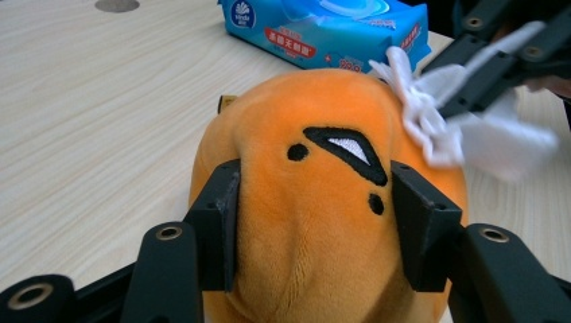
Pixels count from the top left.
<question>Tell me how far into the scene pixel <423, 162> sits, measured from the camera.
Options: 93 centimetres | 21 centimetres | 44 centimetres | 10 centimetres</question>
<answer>10 centimetres</answer>
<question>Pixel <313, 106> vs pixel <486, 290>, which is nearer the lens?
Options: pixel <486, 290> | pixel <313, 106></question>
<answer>pixel <486, 290></answer>
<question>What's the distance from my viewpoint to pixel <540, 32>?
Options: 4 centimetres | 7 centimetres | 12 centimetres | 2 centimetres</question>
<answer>12 centimetres</answer>
